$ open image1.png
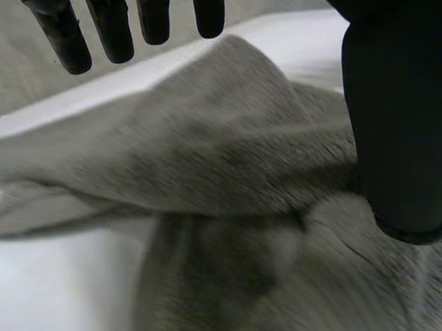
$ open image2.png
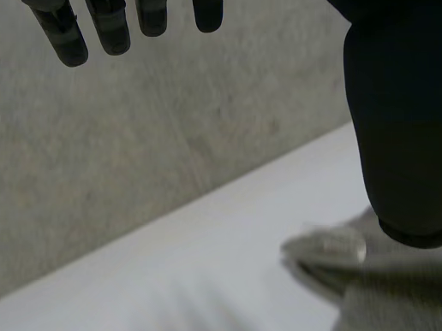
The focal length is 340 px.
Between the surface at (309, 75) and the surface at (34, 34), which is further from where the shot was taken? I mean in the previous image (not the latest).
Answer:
the surface at (34, 34)
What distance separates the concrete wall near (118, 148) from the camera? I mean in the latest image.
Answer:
~0.650 m
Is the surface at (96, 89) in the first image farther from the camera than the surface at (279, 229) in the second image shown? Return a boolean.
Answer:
true
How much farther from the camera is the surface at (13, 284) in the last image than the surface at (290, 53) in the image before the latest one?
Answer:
0.081 m
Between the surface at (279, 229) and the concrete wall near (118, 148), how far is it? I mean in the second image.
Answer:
~0.367 m
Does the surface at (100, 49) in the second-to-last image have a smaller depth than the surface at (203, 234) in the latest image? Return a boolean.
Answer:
false
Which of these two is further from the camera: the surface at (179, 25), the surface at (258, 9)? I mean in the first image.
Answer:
the surface at (258, 9)
